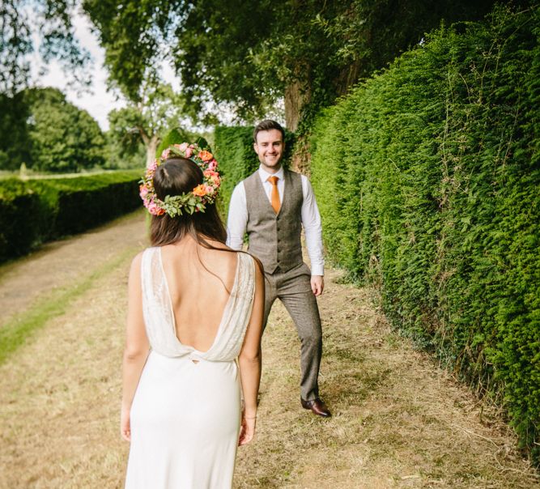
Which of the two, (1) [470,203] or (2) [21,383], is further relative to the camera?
(2) [21,383]

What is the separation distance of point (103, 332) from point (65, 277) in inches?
178

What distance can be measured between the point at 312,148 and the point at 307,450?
24.5 ft

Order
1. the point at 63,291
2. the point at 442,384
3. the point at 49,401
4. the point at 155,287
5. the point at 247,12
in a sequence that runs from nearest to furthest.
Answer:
the point at 155,287 < the point at 442,384 < the point at 49,401 < the point at 63,291 < the point at 247,12

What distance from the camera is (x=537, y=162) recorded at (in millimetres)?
2967

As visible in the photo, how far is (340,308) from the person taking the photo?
6.38 meters

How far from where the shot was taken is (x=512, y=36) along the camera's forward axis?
3195 mm

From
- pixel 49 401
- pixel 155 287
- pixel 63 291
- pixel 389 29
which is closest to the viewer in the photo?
pixel 155 287

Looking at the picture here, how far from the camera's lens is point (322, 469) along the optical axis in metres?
3.32

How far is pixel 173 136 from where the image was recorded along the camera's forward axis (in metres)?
13.5

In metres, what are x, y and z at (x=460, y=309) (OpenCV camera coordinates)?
(1.59, 0.54, 3.84)

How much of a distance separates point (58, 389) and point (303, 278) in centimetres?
374

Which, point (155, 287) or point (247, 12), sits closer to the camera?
point (155, 287)

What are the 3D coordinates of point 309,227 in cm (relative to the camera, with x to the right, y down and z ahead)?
(34, -15, 394)

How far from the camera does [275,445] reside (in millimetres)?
3691

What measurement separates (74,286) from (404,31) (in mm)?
8454

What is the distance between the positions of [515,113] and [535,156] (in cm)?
48

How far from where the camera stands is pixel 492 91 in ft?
11.2

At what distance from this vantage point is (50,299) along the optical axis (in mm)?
9375

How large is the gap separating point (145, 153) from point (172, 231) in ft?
248

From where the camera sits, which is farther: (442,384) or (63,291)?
(63,291)

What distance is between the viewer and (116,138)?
44.6m

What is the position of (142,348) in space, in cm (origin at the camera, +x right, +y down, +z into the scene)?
(-57, 47, 207)
